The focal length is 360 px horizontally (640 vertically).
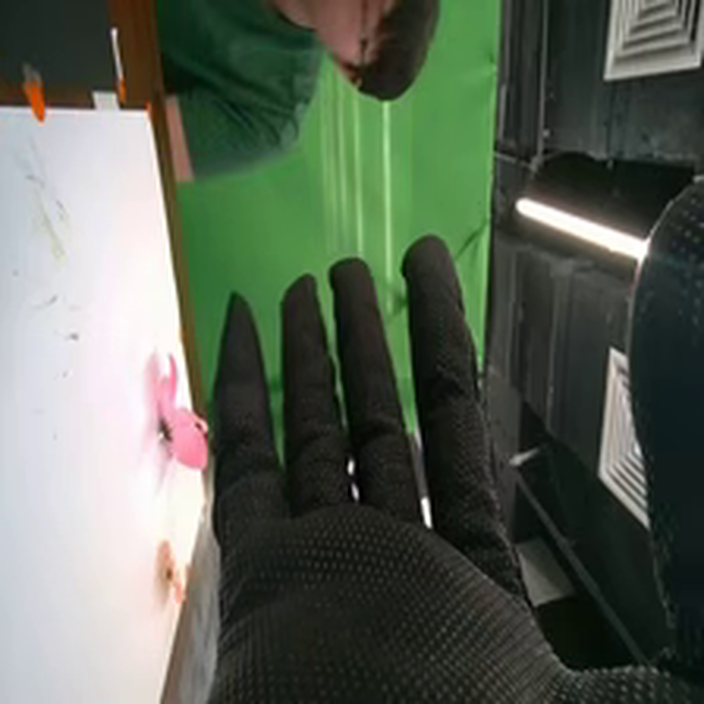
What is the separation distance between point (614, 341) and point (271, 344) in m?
1.981

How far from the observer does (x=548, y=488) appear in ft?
9.603

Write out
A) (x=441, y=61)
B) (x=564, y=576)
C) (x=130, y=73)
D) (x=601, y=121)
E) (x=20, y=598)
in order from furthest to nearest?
(x=564, y=576) → (x=601, y=121) → (x=441, y=61) → (x=130, y=73) → (x=20, y=598)

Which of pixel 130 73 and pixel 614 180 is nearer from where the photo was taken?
pixel 130 73

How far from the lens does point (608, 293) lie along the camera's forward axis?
2.108 metres

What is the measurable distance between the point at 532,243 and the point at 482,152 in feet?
4.394

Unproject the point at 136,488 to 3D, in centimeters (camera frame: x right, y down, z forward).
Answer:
(-19.6, 7.0, 31.6)

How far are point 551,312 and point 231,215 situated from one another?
2218 millimetres

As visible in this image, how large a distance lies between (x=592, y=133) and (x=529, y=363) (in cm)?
102.3

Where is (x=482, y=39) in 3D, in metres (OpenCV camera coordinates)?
(0.548, -0.755, 1.524)

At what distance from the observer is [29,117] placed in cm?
22.2

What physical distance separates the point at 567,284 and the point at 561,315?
13.6 centimetres

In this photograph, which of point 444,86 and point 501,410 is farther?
point 501,410

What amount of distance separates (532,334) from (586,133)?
0.880 m

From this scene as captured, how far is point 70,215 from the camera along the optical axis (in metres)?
0.254

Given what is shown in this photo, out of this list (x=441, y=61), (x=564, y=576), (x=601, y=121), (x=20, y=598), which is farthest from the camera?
(x=564, y=576)

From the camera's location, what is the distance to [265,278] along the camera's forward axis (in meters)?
1.521

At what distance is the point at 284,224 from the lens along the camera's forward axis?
149.6cm

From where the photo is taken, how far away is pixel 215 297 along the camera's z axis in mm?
1489

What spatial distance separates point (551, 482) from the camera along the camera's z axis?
2.881 meters

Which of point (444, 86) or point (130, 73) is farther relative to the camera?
point (444, 86)

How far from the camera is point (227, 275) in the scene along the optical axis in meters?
1.480

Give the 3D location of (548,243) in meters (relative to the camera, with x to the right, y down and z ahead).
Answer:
(1.385, -0.429, 2.535)
